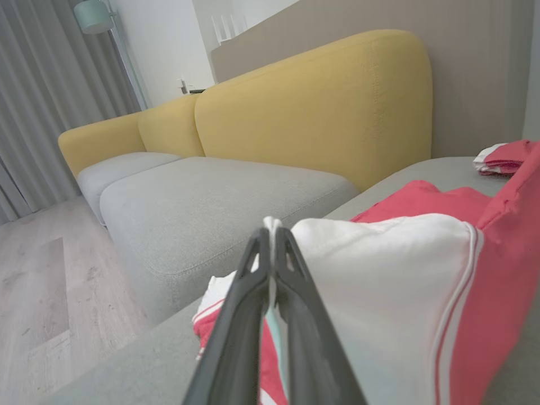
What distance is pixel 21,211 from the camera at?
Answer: 271.6 centimeters
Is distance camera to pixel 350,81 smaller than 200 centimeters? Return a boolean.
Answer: true
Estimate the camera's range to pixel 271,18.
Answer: 122.1 centimeters
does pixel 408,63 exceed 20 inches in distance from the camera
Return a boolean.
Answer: true
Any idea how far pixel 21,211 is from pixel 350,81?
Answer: 341.4 centimeters
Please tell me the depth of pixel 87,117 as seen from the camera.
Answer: 296.2 centimeters
